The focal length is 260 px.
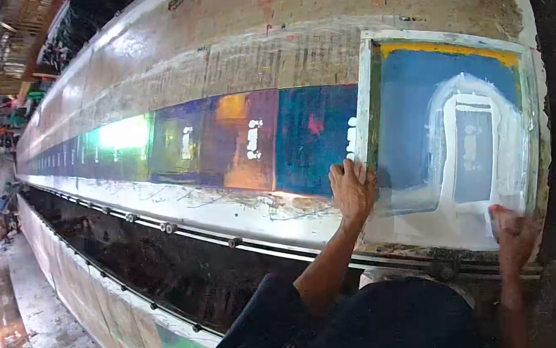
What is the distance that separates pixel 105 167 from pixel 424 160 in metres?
1.459

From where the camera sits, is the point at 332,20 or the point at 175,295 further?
the point at 175,295

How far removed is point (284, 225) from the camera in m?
0.692

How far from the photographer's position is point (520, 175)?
41.2cm

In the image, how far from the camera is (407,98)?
54.3 centimetres

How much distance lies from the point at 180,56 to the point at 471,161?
1.042 meters

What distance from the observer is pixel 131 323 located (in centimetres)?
116.7

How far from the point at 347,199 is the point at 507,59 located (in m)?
0.569

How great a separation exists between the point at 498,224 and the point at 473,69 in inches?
15.26

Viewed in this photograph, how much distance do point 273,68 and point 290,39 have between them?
0.337 feet

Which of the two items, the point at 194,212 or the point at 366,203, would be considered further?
the point at 194,212

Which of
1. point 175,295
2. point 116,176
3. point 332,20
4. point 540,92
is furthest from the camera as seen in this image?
point 175,295

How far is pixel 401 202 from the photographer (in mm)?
562

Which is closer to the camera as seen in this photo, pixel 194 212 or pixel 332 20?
pixel 332 20

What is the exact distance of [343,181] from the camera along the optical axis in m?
0.555

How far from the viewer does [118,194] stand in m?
1.100

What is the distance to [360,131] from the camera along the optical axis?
0.567 m

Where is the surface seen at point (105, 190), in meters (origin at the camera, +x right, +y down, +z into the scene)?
(-0.951, 0.058, 1.169)

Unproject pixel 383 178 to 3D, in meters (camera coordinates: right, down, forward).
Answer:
(0.252, 0.009, 0.580)

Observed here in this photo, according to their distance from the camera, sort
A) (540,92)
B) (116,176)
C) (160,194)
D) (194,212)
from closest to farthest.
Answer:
(540,92) → (194,212) → (160,194) → (116,176)

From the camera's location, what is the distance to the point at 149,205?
96.6 centimetres

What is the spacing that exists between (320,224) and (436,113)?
15.93 inches

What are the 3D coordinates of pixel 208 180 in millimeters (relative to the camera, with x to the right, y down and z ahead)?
(-229, 18, 830)
